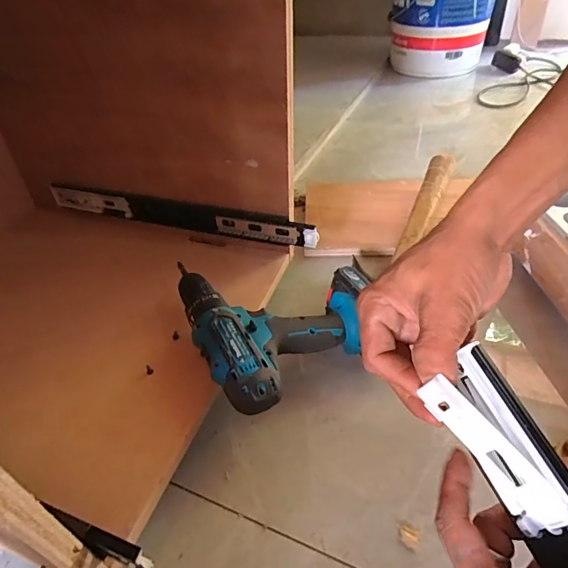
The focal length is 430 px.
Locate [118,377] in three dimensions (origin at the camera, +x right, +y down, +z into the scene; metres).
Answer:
(-0.178, 0.101, 0.457)

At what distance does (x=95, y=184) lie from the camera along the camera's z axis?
65.3 cm

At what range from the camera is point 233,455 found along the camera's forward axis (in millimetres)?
429

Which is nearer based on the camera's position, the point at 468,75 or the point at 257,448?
the point at 257,448

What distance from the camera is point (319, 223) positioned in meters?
0.698

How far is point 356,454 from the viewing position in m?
0.429

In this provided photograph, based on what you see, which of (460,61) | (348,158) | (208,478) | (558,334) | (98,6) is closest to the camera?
(208,478)

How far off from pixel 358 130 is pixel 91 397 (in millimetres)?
831

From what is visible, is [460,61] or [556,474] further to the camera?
[460,61]

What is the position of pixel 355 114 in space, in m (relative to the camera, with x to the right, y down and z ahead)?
(0.178, -0.424, 1.063)

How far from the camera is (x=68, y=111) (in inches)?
23.33

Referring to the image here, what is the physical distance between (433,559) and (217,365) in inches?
9.68

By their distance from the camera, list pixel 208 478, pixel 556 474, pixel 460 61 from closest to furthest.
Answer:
pixel 556 474 → pixel 208 478 → pixel 460 61

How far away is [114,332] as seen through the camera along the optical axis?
503 mm

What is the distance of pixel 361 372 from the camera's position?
19.39 inches

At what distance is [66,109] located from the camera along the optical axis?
1.941 feet

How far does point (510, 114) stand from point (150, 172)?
33.69 inches

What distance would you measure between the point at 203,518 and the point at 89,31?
0.533 meters

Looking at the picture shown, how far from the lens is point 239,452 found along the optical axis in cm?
43.2

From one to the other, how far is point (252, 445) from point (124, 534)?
143 millimetres

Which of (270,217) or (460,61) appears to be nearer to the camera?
(270,217)

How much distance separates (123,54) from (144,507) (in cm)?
46.9

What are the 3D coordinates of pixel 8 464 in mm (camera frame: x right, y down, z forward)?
(-250, 163, 384)
